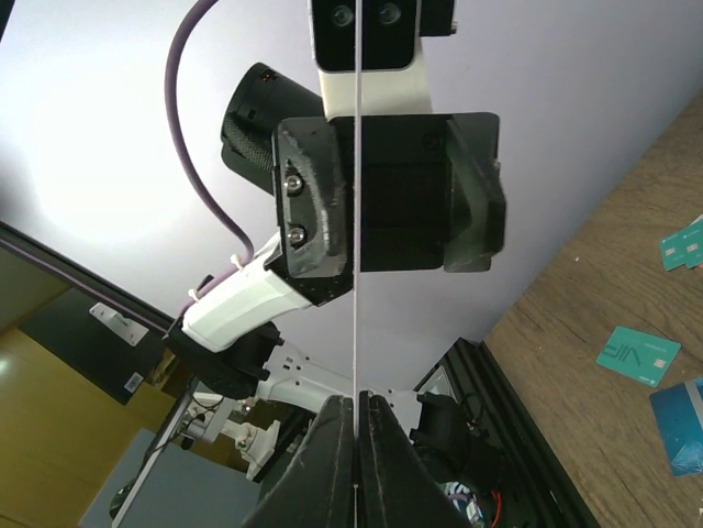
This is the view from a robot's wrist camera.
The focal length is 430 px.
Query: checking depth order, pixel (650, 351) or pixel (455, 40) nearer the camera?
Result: Pixel (650, 351).
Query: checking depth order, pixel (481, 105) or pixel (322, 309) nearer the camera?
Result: Pixel (481, 105).
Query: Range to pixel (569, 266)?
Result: About 67.6 cm.
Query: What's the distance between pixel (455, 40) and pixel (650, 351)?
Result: About 52.3 cm.
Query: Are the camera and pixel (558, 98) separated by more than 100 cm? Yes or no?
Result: No.
